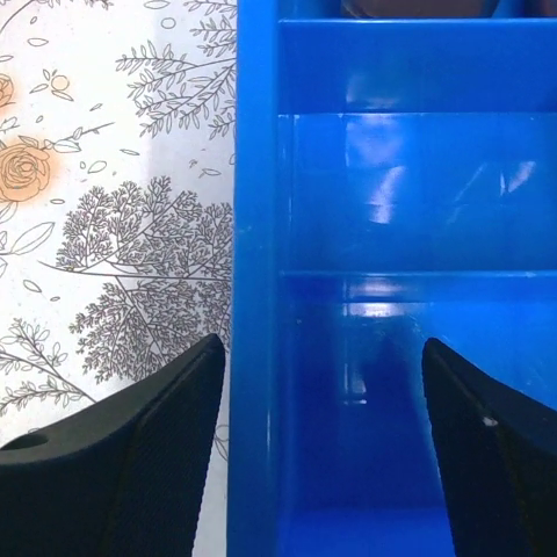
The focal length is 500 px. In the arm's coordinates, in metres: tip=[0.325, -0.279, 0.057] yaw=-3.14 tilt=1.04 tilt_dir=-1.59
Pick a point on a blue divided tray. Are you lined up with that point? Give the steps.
Blue divided tray: pixel (529, 185)
Going straight down, the gripper lands at: (322, 352)
Offset right in the picture ≈ 0.087 m
Offset up in the picture ≈ 0.071 m
Picture right, in the arm's axes = (cos(yaw), sin(yaw)) = (cos(-3.14), sin(-3.14)) = (-1.000, -0.002)
Picture up, in the arm's axes = (-sin(yaw), cos(yaw)) = (0.002, -1.000)
Move = offset right × picture right + offset up × picture up = 0.087 × (-1.000, -0.002) + 0.071 × (0.002, -1.000) = (-0.087, -0.071) m
Goal = tip + move = (0.325, -0.279) + (-0.087, -0.071) = (0.238, -0.350) m
Length of the move = √((-0.087)² + (-0.071)²) = 0.112 m
Lined up (within 0.02 m)? 0.112 ≥ 0.02, so no
